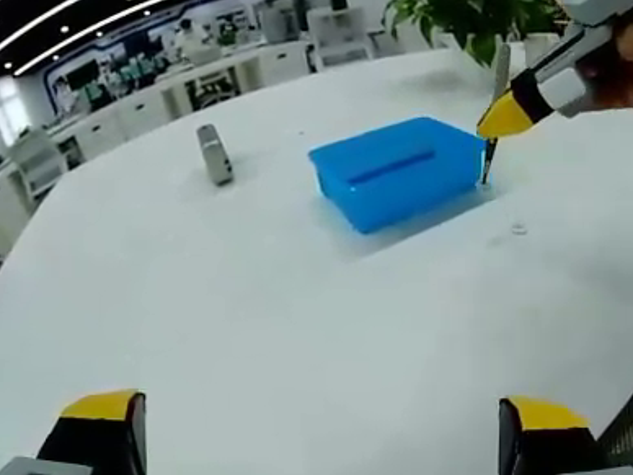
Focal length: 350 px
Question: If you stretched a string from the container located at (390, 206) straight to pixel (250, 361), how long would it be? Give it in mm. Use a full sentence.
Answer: Measured point to point, the container located at (390, 206) and pixel (250, 361) are 188 mm apart.

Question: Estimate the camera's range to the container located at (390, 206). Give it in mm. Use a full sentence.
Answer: Measured from the camera, the container located at (390, 206) is 321 mm away.

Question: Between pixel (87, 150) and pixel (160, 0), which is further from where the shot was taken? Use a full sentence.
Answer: As for pixel (160, 0) and pixel (87, 150), the farther away is pixel (160, 0).

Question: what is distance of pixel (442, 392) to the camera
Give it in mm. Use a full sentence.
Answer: The depth of pixel (442, 392) is 189 mm.

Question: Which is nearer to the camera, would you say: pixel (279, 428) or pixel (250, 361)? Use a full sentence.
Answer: Measured from the camera, the closer of pixel (279, 428) and pixel (250, 361) is pixel (279, 428).

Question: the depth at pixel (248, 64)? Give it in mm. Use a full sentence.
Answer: In this image, the depth of pixel (248, 64) is roughly 2589 mm.

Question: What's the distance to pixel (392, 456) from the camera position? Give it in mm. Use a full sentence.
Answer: The estimated depth of pixel (392, 456) from the camera is 165 mm.

